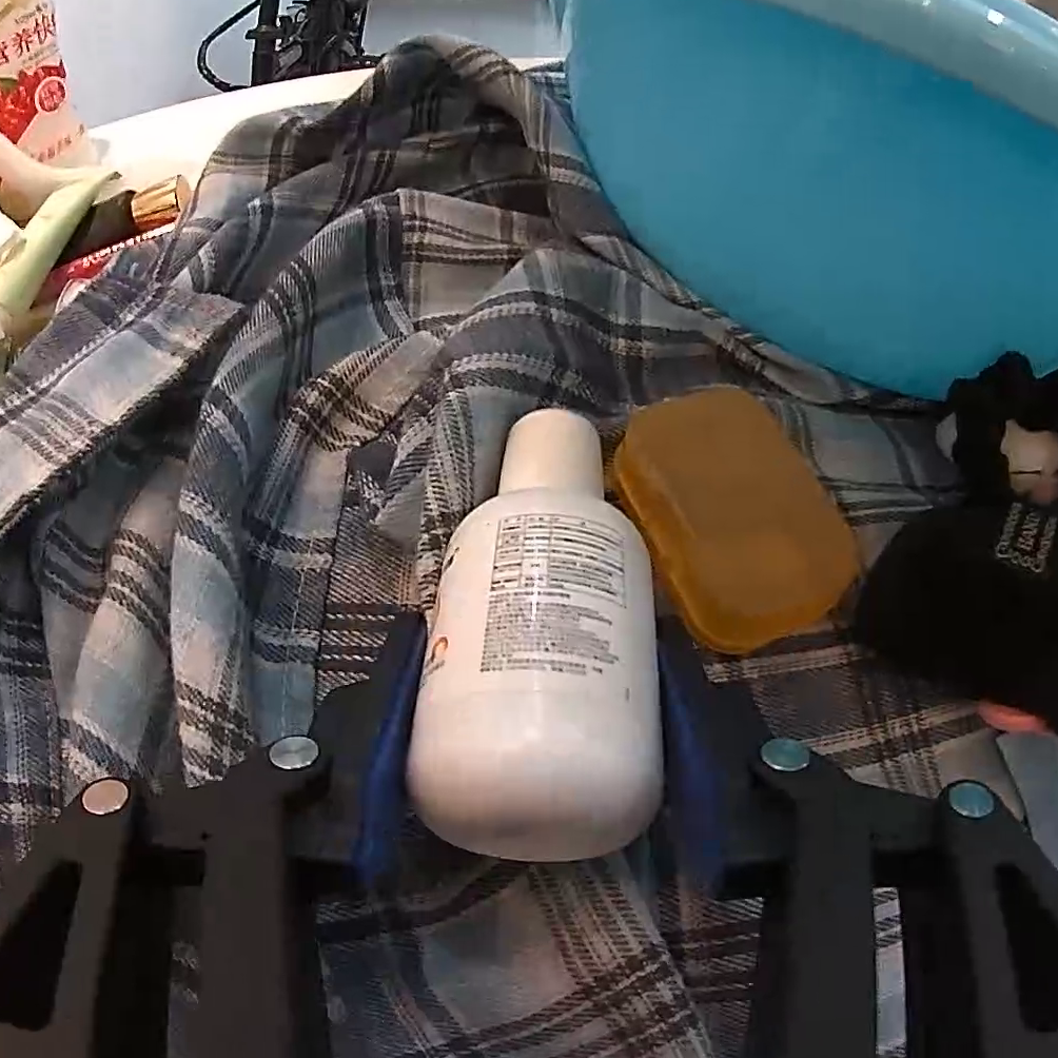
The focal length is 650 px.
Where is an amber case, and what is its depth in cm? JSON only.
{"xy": [736, 515], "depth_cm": 13.1}
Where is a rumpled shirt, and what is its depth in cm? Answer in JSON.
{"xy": [240, 415], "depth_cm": 13.9}
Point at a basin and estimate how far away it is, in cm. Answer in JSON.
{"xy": [883, 183], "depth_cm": 10.8}
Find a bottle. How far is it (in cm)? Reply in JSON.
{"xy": [535, 637], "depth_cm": 8.9}
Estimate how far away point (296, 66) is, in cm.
112.6
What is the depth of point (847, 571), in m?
0.12
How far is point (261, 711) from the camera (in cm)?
10.7
